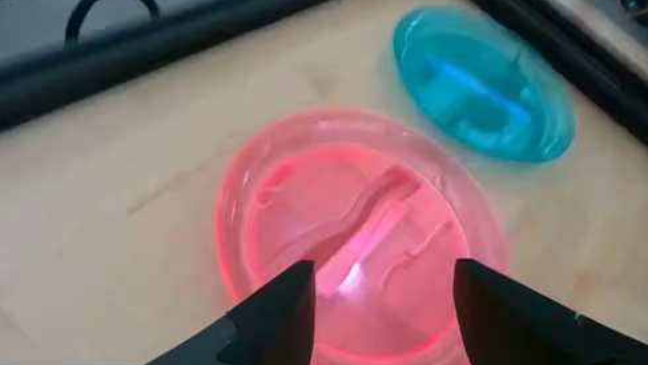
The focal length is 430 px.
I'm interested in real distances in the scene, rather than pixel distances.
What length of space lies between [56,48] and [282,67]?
0.120 m

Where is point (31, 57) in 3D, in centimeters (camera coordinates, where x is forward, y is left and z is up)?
(20.5, 13.3, 5.6)

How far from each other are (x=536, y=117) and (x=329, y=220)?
0.685 feet

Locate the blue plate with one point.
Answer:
[483,84]

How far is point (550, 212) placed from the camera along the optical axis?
283mm

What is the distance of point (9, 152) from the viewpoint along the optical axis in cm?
19.1

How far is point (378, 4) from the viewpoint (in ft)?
1.151

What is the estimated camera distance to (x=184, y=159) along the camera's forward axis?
0.712ft

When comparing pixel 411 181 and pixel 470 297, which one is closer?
pixel 470 297

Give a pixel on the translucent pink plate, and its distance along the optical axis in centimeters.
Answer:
(359, 253), 21.7 centimeters

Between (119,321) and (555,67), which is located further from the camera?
(555,67)

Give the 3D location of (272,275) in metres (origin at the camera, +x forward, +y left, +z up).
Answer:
(0.196, 0.023, -0.042)

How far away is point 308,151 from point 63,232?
0.403 ft

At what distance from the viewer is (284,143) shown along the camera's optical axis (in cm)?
24.0

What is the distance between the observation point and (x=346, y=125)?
26.5 centimetres

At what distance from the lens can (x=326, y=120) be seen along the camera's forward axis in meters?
0.261

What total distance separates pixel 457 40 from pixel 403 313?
0.241 meters

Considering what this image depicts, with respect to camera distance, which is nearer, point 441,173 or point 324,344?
point 324,344

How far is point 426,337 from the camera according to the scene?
0.203 m
